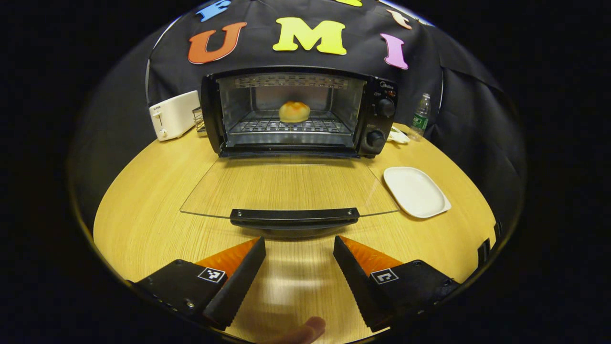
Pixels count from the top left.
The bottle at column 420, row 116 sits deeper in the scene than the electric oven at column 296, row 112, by 6.9cm.
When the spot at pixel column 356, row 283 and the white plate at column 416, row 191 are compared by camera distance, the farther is the white plate at column 416, row 191.
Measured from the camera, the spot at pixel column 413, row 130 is 39.7cm away.
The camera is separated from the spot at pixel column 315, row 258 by 14.2cm.
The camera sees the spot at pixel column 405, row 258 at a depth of 13.0cm.
